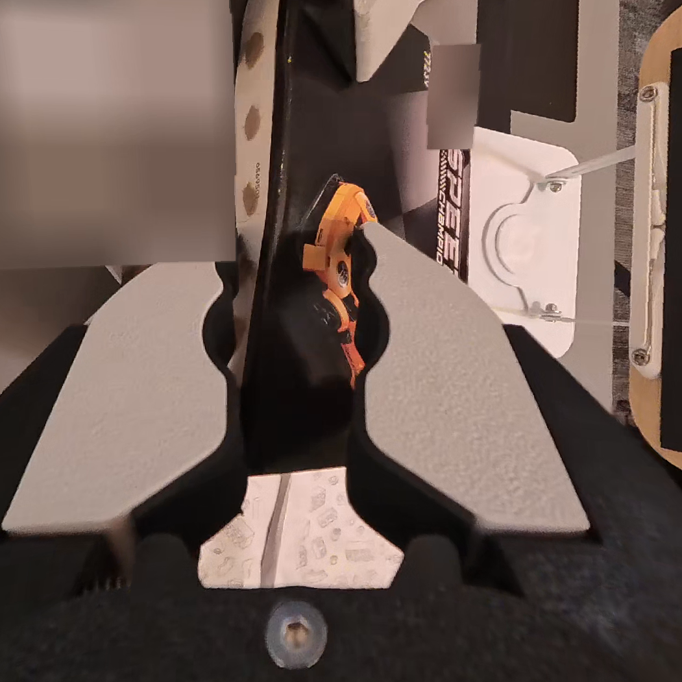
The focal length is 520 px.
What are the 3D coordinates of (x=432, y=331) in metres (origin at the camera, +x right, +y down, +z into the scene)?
(0.015, -0.002, 0.094)

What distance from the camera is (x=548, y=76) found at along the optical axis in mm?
552

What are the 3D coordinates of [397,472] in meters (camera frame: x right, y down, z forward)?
(0.007, 0.016, 0.072)

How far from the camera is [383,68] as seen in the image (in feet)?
0.485

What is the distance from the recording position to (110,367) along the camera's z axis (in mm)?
83

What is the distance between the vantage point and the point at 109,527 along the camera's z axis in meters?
0.064

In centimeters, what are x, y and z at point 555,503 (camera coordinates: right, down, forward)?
(2.6, 1.9, 7.1)

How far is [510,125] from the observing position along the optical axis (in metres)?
0.536

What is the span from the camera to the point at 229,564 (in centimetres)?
42.0

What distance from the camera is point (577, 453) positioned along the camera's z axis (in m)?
0.077

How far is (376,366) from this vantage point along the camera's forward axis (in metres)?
0.087

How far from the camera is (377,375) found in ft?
0.280
